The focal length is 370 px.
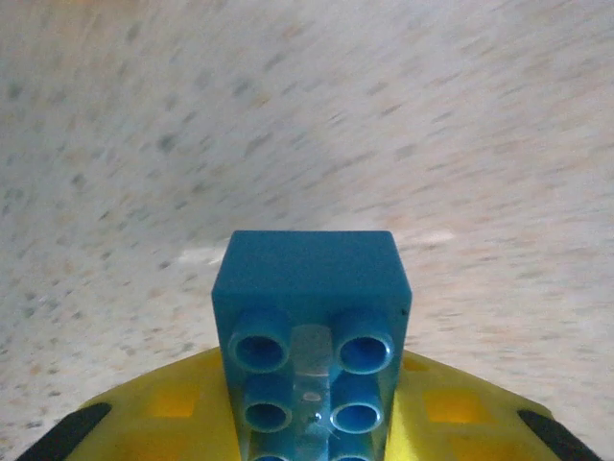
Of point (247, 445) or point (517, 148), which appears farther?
point (517, 148)

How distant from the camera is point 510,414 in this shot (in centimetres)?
6.0

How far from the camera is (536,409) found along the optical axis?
63 mm

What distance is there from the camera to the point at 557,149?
12.7 cm

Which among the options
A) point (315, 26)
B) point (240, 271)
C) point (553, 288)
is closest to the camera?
point (240, 271)

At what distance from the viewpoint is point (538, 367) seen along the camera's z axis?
0.567ft

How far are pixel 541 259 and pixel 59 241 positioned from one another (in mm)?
172

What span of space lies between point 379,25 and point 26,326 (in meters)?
0.147

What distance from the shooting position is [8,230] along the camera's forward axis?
111 millimetres

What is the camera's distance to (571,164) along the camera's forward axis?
130 millimetres

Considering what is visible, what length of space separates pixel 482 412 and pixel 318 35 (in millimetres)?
97

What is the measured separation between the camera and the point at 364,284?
0.064 meters

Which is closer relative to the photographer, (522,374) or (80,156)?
(80,156)

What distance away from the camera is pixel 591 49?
4.51 inches

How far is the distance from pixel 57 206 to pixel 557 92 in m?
0.160

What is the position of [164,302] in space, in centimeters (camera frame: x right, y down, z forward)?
(-4.9, 2.5, 12.9)

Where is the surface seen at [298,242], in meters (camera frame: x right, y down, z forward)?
(-0.002, 0.002, 0.075)

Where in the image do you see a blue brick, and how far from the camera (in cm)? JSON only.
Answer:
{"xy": [313, 279], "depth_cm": 6.5}
